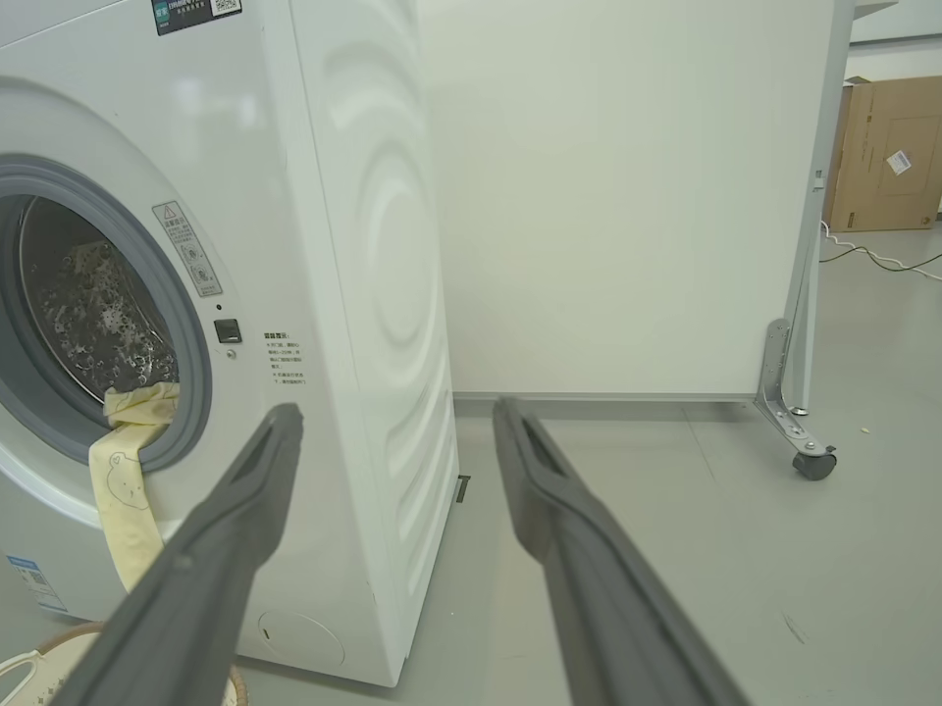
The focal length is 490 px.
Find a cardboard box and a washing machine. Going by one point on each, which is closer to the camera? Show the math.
Cardboard box: at (900, 114), depth ≈ 172.9 cm
Washing machine: at (120, 177), depth ≈ 39.4 cm
Comparison: 39.4 < 172.9
Closer: washing machine
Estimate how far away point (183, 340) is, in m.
0.444
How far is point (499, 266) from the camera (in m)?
0.998
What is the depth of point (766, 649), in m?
0.578
